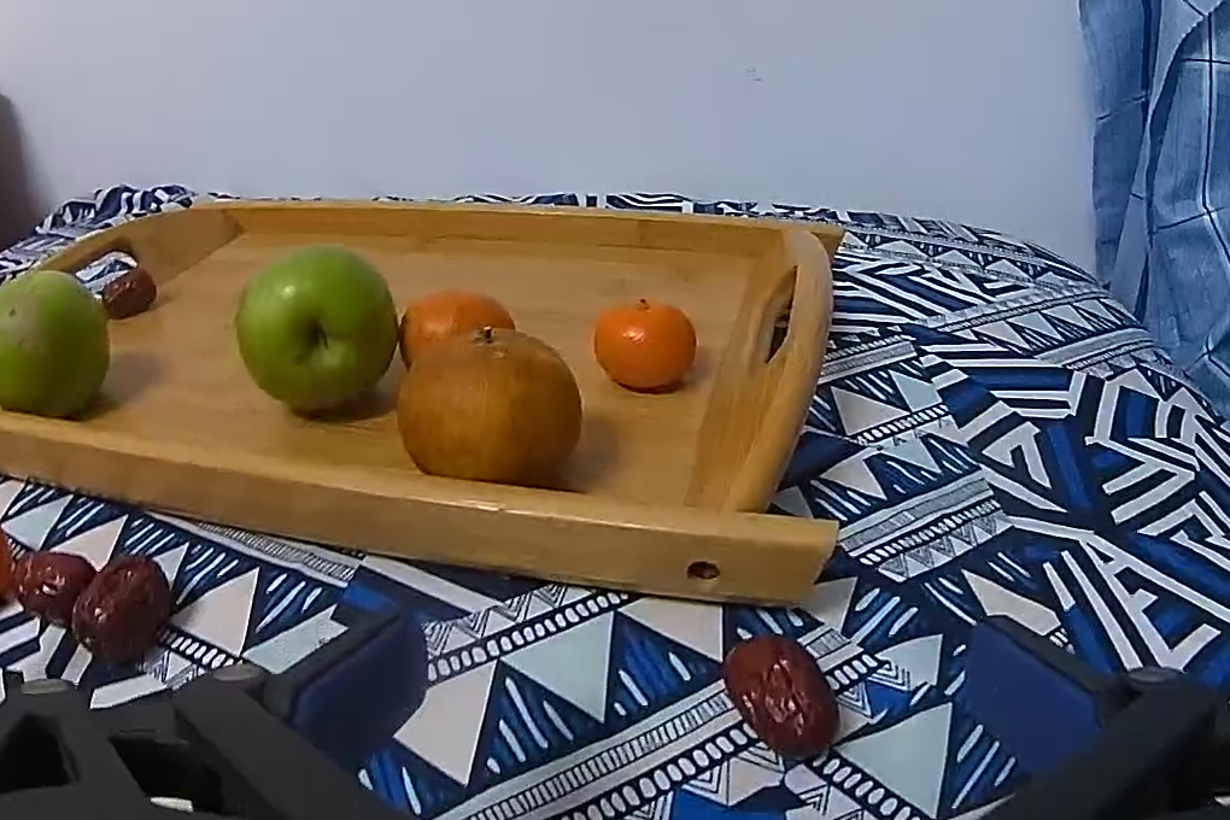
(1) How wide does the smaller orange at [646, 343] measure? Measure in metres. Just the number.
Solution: 0.035
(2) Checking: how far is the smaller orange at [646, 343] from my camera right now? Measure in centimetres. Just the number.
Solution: 30.5
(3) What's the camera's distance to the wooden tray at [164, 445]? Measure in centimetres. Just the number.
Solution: 23.7
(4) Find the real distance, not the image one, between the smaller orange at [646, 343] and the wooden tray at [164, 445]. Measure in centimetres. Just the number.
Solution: 16.2
